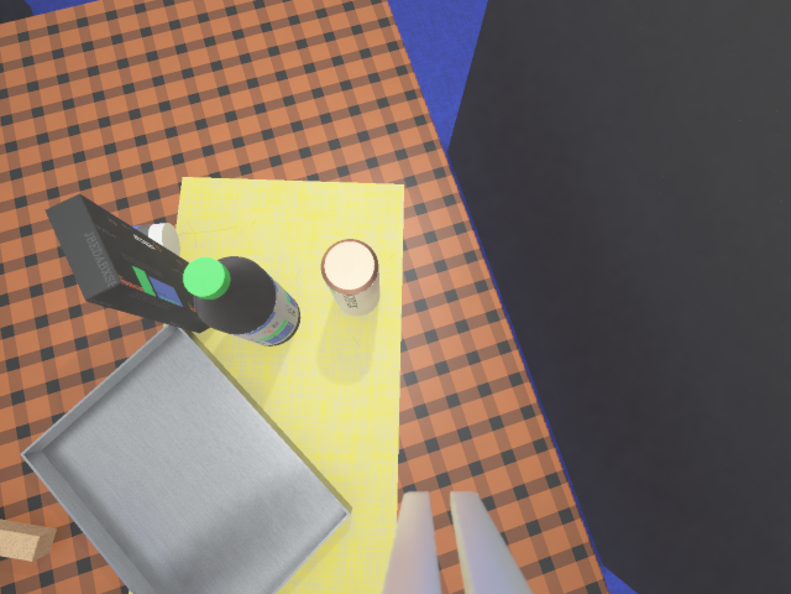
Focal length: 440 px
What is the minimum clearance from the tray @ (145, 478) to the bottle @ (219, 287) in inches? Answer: 1.7
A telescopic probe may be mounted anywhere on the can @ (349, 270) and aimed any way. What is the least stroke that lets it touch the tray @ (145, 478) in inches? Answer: 5.6
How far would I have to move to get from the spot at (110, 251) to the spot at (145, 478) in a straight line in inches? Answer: 11.1
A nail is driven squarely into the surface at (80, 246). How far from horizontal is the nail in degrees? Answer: 90
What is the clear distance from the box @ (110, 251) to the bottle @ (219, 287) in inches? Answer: 1.0
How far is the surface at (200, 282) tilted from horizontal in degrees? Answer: 0
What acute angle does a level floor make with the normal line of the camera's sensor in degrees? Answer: 79
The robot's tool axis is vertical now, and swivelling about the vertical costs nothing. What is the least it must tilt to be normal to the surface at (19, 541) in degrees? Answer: 0
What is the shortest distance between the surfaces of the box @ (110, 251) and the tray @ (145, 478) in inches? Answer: 0.2
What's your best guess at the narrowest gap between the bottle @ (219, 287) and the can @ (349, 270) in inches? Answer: 1.8
